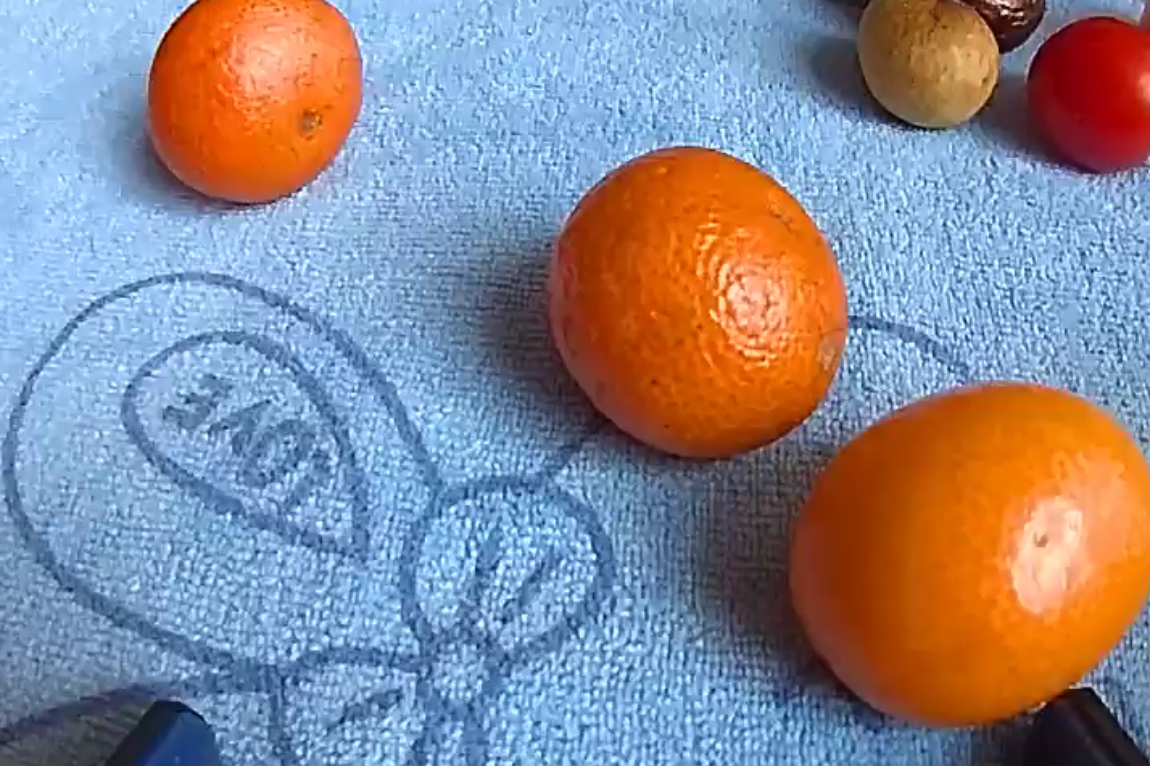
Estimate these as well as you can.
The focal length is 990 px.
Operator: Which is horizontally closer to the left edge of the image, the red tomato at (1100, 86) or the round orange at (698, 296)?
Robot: the round orange
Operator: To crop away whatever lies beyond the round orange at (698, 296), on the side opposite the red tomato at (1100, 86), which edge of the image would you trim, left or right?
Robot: left
